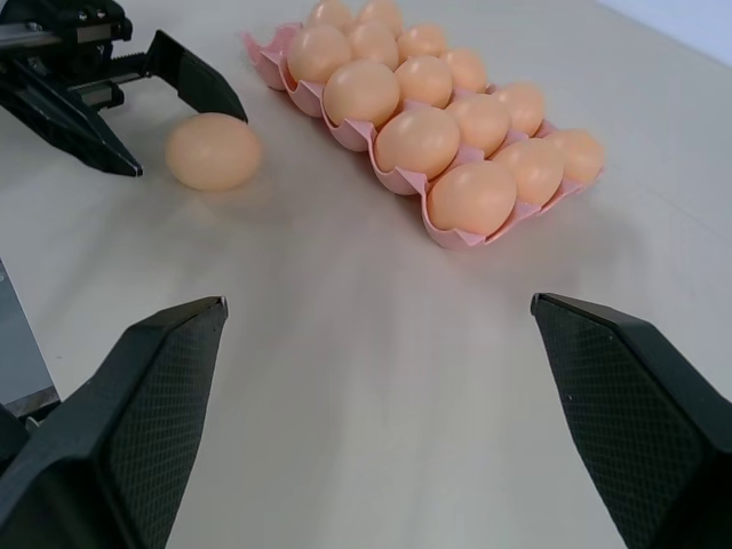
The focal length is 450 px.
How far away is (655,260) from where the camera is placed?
266 mm

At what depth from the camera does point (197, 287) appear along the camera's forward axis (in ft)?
0.687

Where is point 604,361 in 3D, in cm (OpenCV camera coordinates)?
(4.1, 1.5, 7.5)

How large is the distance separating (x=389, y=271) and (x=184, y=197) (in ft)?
0.393

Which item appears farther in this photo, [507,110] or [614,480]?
[507,110]

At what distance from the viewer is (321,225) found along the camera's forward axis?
9.75 inches

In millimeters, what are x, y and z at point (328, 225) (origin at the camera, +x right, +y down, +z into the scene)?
(-17, -26, 248)

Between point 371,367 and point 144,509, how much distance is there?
0.136 meters

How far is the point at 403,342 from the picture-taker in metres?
0.205

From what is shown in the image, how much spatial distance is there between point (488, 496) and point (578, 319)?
0.108 meters

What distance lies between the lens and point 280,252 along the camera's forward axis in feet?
0.758

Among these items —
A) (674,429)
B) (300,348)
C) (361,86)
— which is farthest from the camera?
(361,86)

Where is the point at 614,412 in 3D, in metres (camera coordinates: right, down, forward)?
(0.041, 0.022, 0.072)

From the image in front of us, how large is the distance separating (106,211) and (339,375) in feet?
0.493

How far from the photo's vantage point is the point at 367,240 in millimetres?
245

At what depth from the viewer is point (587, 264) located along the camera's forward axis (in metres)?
0.256

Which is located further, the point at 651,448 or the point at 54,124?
the point at 54,124

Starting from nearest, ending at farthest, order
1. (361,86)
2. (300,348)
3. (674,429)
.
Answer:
(674,429)
(300,348)
(361,86)

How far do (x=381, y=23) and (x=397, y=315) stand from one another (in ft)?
0.738

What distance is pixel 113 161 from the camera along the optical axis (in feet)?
0.691

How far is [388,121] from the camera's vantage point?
281 mm

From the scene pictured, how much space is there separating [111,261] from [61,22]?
11.2 cm

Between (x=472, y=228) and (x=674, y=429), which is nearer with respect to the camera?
(x=674, y=429)
